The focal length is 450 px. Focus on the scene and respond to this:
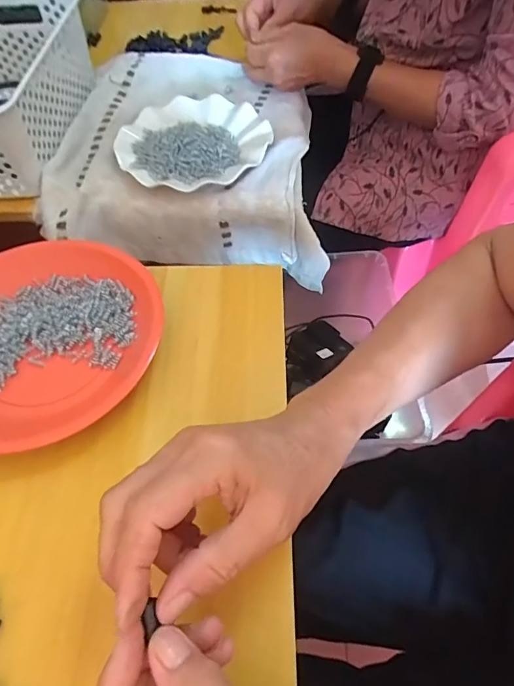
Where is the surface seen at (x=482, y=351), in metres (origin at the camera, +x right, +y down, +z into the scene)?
(0.173, 0.007, 0.344)

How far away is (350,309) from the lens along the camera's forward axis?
706 millimetres

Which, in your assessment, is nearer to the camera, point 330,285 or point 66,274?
point 66,274

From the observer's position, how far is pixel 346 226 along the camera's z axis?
65.6 cm

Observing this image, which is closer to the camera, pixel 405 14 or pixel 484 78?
pixel 484 78

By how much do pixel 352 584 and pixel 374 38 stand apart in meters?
0.669

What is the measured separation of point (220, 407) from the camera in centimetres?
33.9

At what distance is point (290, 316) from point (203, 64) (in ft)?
1.312

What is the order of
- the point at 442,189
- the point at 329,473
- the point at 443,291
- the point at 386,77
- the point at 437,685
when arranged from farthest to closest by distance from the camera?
the point at 442,189, the point at 386,77, the point at 437,685, the point at 443,291, the point at 329,473

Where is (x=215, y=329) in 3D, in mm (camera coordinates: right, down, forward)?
(-35, -11, 379)

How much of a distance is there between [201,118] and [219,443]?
1.672 feet

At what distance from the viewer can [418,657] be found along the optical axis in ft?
1.184

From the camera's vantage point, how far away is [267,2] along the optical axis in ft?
2.060

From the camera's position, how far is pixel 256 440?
0.741ft

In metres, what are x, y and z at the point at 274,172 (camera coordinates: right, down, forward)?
(0.020, -0.197, 0.517)

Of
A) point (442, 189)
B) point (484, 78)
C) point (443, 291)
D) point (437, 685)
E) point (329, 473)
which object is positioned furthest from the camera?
point (442, 189)

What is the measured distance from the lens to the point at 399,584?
15.26 inches

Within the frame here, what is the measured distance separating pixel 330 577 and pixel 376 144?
0.584 metres

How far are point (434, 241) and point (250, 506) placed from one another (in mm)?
618

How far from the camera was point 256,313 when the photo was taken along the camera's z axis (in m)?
0.389

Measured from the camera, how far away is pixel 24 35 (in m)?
0.640

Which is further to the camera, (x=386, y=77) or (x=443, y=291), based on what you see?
(x=386, y=77)

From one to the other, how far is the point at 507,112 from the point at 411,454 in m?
0.413
